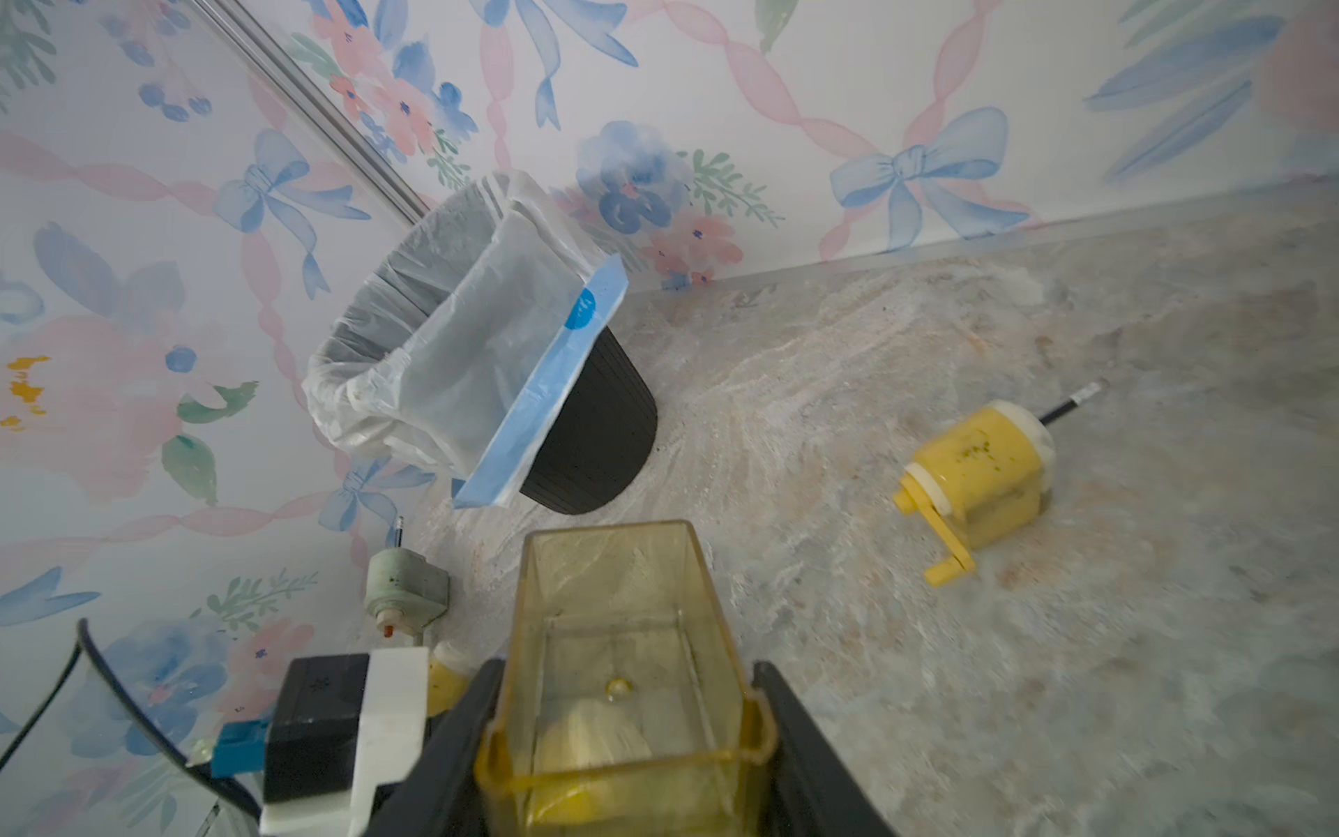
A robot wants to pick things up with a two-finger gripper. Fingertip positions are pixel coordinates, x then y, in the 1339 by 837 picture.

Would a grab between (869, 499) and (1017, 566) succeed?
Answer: Yes

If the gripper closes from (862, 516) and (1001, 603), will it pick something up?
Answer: No

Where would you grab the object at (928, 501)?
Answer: [[888, 484], [1062, 491]]

